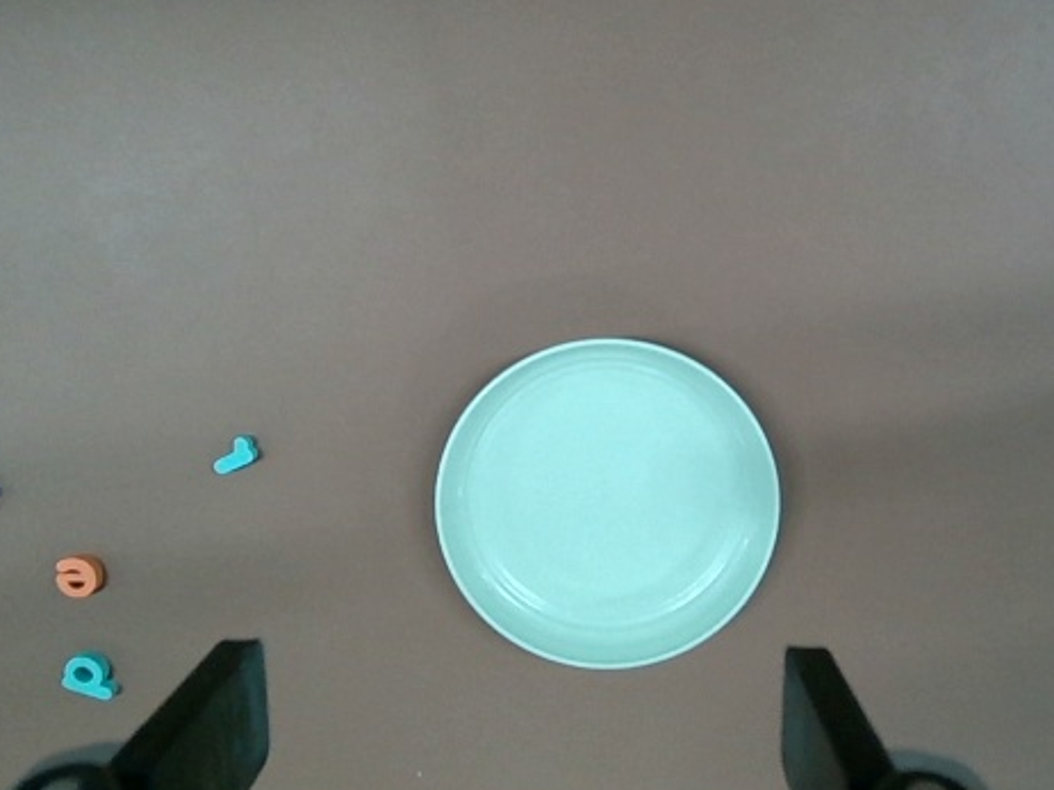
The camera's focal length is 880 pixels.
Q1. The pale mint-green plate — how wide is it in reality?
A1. 19.7 cm

